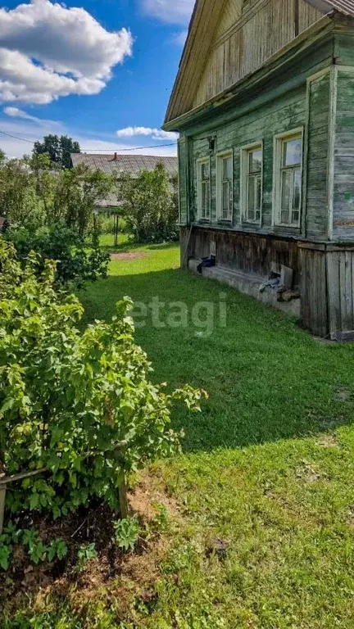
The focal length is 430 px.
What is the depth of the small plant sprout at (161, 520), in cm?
230.3
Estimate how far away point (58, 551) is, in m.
1.99
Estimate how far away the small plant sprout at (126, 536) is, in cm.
214.5
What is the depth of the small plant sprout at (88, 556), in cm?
204.1
